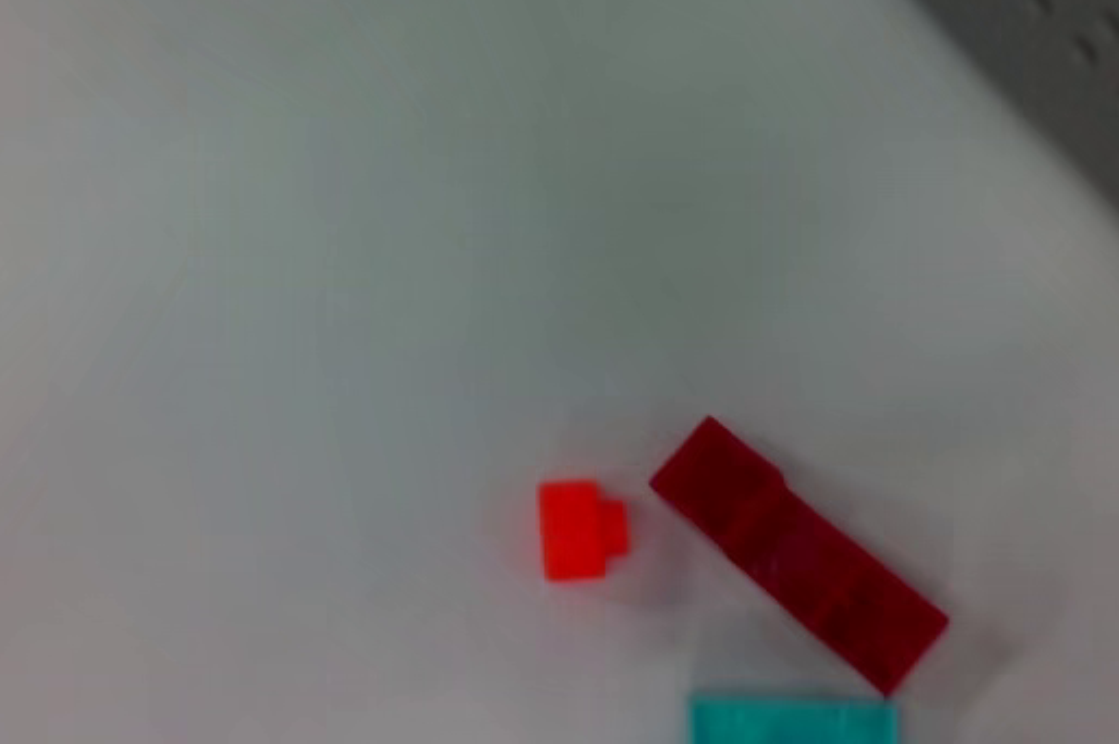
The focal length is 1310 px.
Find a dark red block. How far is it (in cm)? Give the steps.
Pixel: (797, 560)
Opposite edges: (766, 592), (828, 522)
Apparent size = √((828 − 766)² + (592 − 522)²) = 94 px
Real size ≈ 1.6 cm
Distance = focal length × real size ÷ apparent size = 1310 × 1.6 ÷ 94 = 22.3 cm
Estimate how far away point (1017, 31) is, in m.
0.215
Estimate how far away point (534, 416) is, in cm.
23.2
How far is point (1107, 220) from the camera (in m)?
0.232
